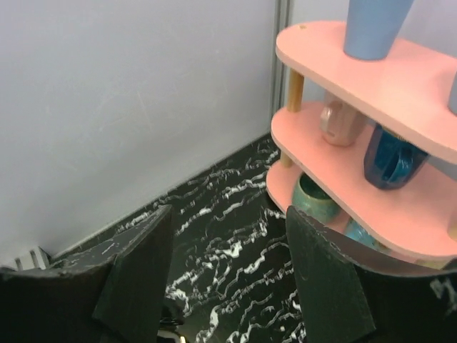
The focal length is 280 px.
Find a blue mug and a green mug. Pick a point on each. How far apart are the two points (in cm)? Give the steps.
Blue mug: at (393, 161), depth ~ 37.8 cm
Green mug: at (310, 198), depth ~ 53.3 cm
Difference in the image plane ~ 9.4 cm
Depth difference = 53.3 - 37.8 = 15.5 cm
Straight-line distance = sqrt(difference in the image plane**2 + depth difference**2) = sqrt(9.4**2 + 15.5**2) = 18.1 cm
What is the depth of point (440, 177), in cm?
44.8
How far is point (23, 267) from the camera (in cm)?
58.8
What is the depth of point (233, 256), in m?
0.584
